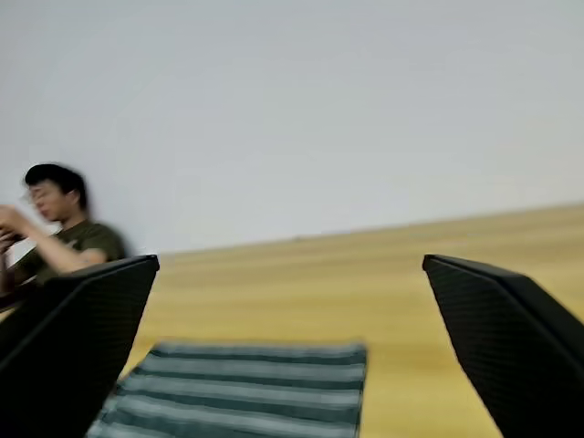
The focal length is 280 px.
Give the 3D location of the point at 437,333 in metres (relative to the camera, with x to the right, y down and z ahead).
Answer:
(0.156, 0.105, 0.297)

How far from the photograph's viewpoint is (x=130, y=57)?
0.81m

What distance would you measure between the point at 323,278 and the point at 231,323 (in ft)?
0.59

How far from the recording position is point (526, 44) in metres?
0.54

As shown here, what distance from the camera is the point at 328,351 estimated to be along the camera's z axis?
0.31 meters

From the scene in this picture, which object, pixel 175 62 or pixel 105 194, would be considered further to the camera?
pixel 105 194

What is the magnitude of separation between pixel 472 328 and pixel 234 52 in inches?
32.95

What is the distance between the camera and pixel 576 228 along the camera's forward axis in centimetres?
45.4

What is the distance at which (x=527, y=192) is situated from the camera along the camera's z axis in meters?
0.62

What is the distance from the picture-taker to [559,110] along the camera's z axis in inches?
21.92

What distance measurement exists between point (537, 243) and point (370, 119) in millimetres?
425

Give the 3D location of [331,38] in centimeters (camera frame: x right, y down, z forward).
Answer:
(9.2, -45.6, 64.4)

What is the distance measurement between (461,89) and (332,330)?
0.59 m

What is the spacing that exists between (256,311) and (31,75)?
46.61 inches

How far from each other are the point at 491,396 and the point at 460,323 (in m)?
0.02

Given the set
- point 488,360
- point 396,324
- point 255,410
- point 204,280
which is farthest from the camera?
point 204,280

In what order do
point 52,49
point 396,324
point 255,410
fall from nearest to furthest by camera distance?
1. point 255,410
2. point 396,324
3. point 52,49

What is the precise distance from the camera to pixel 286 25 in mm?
661

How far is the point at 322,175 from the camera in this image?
0.75 metres

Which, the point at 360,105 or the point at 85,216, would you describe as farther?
the point at 85,216

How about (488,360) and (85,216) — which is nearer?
(488,360)

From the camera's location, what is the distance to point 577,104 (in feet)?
1.78

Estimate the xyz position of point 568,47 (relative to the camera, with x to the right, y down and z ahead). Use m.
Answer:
(0.540, -0.365, 0.519)
